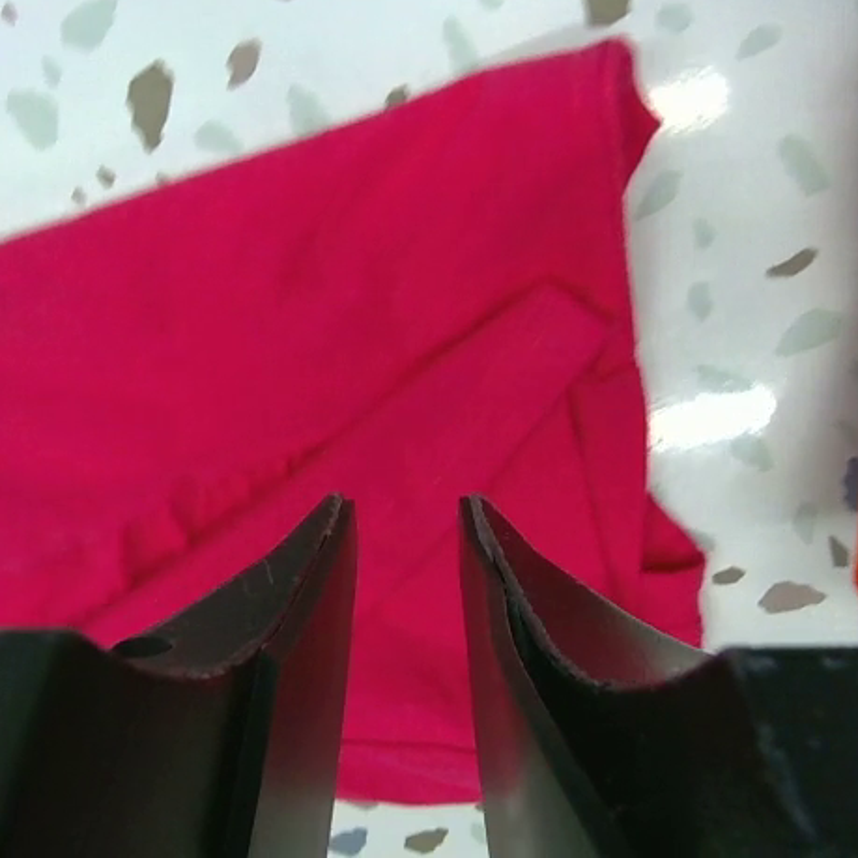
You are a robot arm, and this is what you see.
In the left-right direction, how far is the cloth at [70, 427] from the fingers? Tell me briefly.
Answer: Roughly 116 mm to the left for the cloth at [70, 427].
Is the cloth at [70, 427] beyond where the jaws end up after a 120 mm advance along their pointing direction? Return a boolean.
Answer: False
